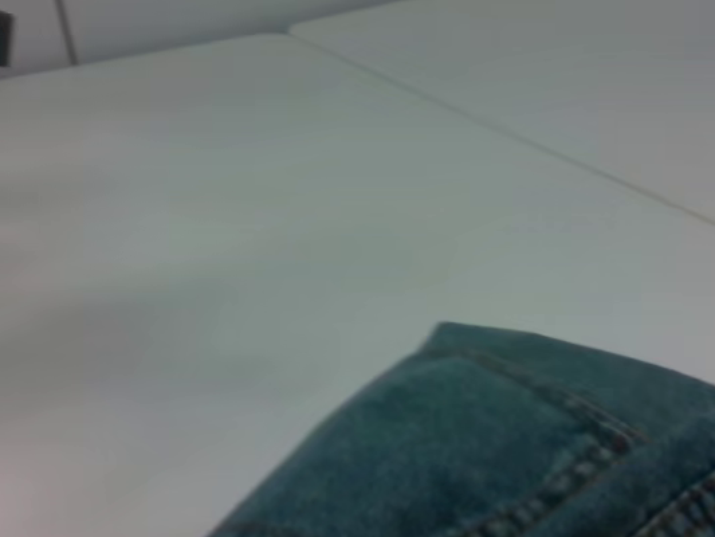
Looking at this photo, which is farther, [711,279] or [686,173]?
[686,173]

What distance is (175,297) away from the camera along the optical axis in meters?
0.40

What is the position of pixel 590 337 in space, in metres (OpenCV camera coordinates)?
(0.103, 0.030, 0.360)

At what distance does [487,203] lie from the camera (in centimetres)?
47.3

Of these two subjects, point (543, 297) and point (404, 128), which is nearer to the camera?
point (543, 297)

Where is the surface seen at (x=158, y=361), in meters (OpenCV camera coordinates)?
(-0.087, 0.041, 0.354)

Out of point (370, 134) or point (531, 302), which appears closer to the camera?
point (531, 302)

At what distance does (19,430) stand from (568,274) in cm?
25.8

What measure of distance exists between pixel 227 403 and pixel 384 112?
334 millimetres

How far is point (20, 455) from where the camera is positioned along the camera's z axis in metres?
0.31

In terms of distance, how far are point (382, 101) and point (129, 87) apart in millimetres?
213

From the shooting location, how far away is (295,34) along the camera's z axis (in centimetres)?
79.4

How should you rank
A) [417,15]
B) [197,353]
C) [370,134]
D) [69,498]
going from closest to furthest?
[69,498] < [197,353] < [370,134] < [417,15]

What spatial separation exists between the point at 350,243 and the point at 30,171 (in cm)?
23.8

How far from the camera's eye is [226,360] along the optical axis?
354mm

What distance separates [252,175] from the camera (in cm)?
51.9

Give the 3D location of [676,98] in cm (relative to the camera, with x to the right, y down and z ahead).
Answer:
(23.5, -12.5, 60.8)

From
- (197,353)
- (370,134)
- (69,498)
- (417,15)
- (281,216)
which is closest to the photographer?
(69,498)

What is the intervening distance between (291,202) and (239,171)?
6.0 cm

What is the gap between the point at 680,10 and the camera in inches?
32.26

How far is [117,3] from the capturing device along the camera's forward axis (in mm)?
733

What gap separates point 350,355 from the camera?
0.35 m

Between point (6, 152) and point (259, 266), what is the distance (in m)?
0.25
